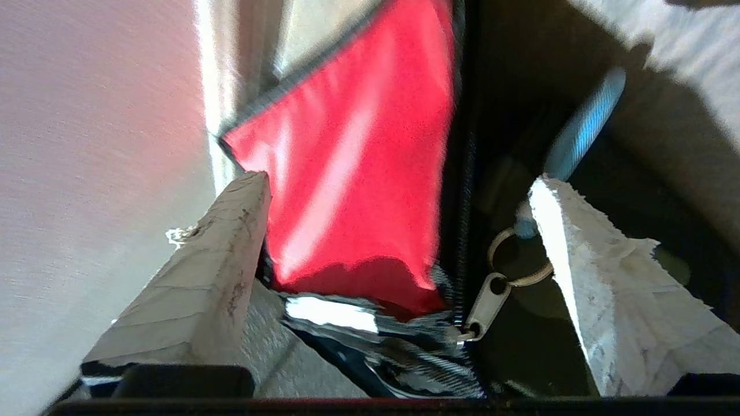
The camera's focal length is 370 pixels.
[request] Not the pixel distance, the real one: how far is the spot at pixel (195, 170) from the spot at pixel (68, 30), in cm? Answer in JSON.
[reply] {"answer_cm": 27.5}
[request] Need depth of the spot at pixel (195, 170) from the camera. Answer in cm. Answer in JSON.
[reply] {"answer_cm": 46.0}
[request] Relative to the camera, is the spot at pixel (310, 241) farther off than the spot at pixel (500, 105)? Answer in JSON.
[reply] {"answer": true}
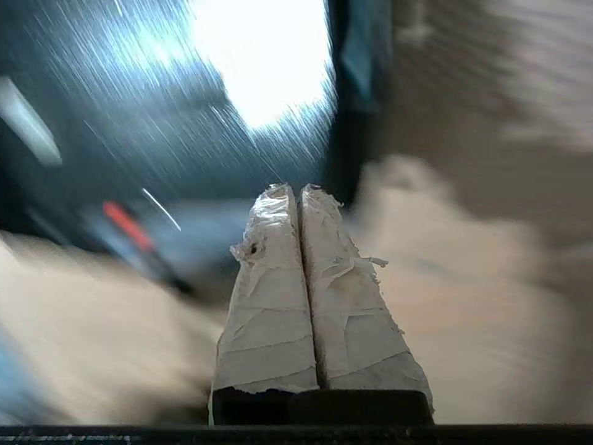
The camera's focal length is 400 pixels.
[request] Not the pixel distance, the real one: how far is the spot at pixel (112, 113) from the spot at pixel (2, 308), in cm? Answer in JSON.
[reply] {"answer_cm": 46.7}
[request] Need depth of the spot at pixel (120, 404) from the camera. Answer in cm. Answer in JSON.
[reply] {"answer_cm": 61.7}
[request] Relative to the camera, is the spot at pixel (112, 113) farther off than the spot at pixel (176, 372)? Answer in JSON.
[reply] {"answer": false}
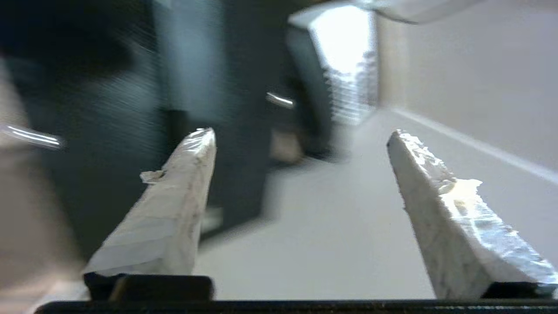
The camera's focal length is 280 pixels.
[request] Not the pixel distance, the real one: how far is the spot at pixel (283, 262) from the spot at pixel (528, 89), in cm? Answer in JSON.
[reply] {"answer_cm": 36.1}
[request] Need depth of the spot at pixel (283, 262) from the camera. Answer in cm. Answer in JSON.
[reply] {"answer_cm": 39.8}
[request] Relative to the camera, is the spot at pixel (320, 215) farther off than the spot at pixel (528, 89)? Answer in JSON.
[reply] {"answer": true}
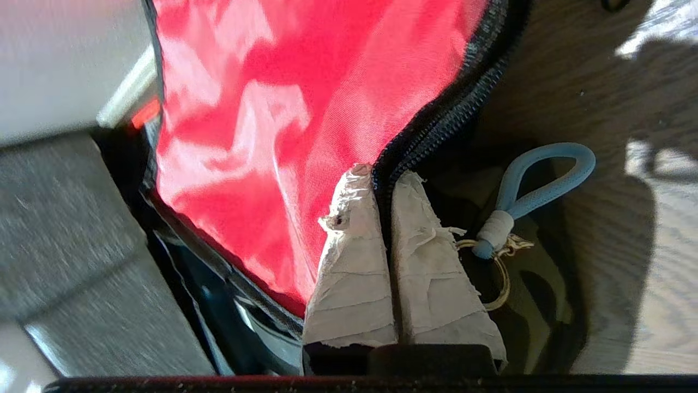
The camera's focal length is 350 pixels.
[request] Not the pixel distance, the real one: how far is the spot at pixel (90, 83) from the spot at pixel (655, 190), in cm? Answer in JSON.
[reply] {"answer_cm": 62.5}
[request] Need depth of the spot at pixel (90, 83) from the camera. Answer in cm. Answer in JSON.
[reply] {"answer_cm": 47.9}
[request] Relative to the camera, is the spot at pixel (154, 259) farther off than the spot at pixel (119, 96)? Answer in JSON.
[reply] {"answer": true}
